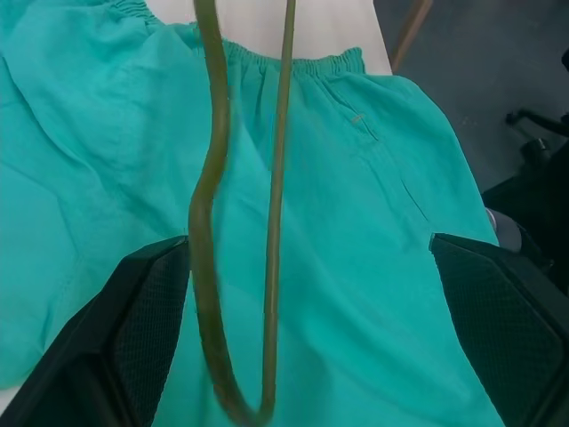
Which one is closer up, the spot at pixel x=431, y=141 or the spot at pixel x=68, y=340? The spot at pixel x=68, y=340
Compare the spot at pixel x=348, y=132 with the spot at pixel x=69, y=113: which one is closer to the camera? The spot at pixel x=69, y=113
How far into the scene is the spot at pixel x=122, y=331, counting from the camera? Report lengths in millimeters. 62 mm
I want to know how far the spot at pixel x=428, y=366 is from the camera. Report lengths in millimeters. 179 mm
For the log: distance between the spot at pixel x=348, y=132 and the spot at pixel x=431, y=141? Report lengths in millimeters. 62 mm
I want to know how far the spot at pixel x=342, y=45 is from the camera. Report lengths in millimeters. 336 mm
Estimate the distance that separates the spot at pixel x=428, y=366 and the spot at pixel x=122, y=331. Report lengths in millimeters. 166 mm
